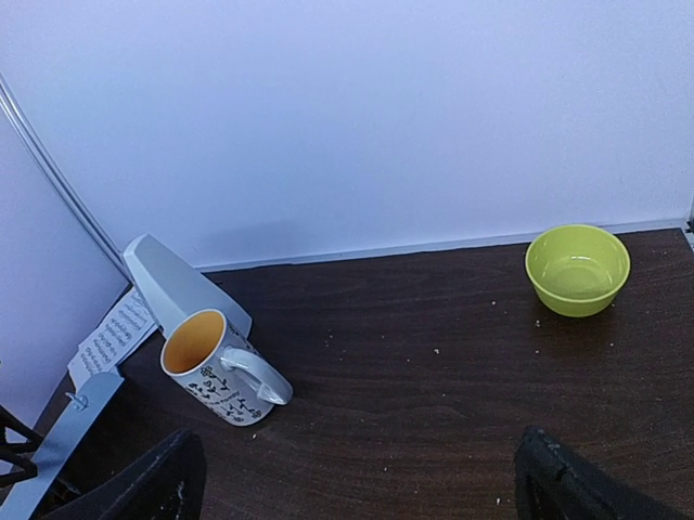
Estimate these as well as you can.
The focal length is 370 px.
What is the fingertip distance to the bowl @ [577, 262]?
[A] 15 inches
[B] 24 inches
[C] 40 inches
[A]
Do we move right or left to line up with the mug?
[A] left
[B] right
[A]
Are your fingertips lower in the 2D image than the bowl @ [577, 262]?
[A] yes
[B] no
[A]
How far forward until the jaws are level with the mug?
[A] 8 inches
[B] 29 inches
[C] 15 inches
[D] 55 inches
[A]
